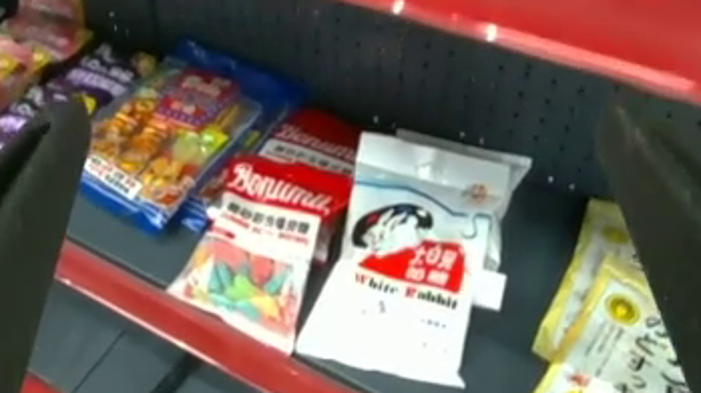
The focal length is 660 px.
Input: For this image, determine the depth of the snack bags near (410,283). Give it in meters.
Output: about 0.581 meters
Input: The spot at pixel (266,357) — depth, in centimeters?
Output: about 57.6 centimeters
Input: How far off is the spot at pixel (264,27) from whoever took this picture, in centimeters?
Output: about 73.1 centimeters
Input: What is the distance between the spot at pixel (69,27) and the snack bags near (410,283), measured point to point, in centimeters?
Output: about 59.2 centimeters
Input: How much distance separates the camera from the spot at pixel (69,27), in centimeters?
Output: about 84.9 centimeters
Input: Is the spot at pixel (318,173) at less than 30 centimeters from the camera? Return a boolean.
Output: false
